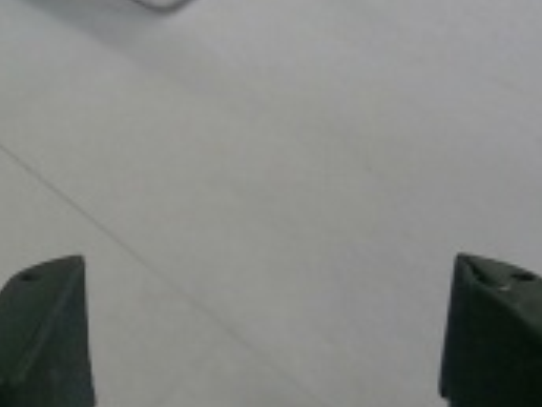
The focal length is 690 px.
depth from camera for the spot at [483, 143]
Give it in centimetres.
About 19.6cm.

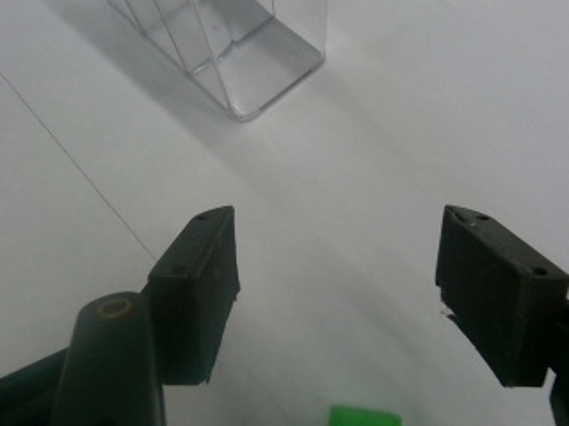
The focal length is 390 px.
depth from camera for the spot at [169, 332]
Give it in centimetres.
About 7.1cm.

